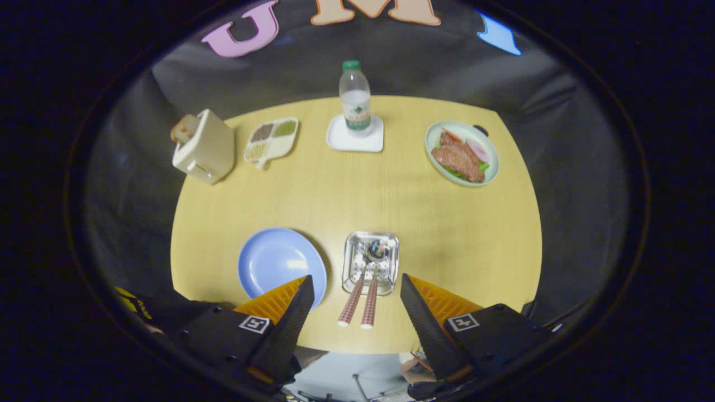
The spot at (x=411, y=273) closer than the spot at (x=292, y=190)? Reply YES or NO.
YES
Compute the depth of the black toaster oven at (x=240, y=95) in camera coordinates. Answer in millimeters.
I can't tell, because I don't see any black toaster oven.
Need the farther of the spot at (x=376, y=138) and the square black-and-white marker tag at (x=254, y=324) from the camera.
the spot at (x=376, y=138)
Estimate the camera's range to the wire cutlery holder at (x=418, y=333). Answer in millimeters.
I don't see the wire cutlery holder anywhere in the frame.
